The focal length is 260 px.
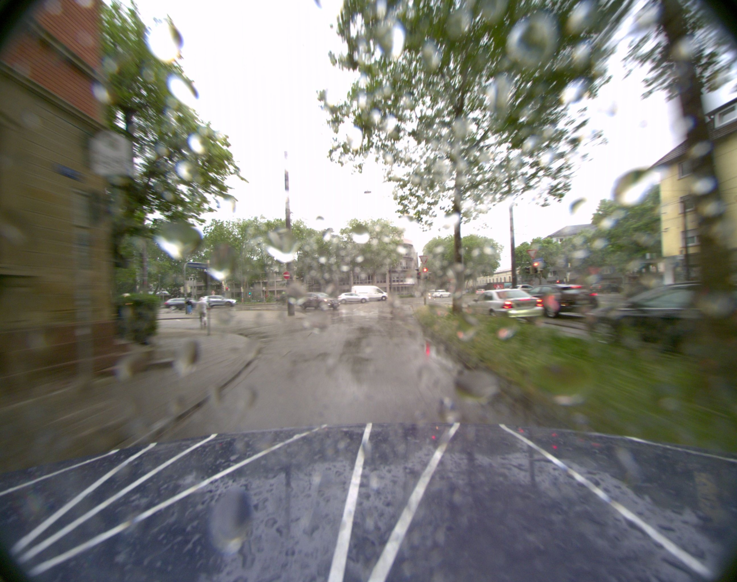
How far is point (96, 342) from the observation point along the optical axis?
4.60m

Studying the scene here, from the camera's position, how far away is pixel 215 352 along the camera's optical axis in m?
7.97

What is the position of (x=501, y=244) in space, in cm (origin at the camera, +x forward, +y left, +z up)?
(7894, -4002, 1505)

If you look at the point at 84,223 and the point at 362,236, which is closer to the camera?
the point at 84,223

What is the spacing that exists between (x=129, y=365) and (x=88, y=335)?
0.94 m

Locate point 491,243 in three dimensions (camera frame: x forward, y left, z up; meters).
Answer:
(75.78, -35.58, 14.75)

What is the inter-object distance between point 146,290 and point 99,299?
13.2 meters

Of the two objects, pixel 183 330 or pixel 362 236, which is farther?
pixel 362 236

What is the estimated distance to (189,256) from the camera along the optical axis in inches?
2939

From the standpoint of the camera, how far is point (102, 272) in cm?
479

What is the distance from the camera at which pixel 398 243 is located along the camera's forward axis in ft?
192

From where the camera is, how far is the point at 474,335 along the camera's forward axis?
21.6 ft

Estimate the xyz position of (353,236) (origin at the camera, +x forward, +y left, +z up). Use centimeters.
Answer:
(6007, 389, 1334)

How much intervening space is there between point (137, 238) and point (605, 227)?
4246 centimetres

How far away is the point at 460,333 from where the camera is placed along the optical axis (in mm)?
7089

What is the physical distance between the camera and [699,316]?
2503 mm

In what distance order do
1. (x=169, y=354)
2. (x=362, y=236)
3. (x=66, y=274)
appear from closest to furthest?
1. (x=66, y=274)
2. (x=169, y=354)
3. (x=362, y=236)

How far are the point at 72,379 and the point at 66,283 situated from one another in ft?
5.11

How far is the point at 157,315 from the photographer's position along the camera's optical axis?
793 cm

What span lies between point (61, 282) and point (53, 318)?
58cm

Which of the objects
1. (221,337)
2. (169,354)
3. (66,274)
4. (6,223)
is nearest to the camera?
(6,223)

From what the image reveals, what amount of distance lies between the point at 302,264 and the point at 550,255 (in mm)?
58462

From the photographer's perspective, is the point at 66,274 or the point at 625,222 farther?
the point at 625,222
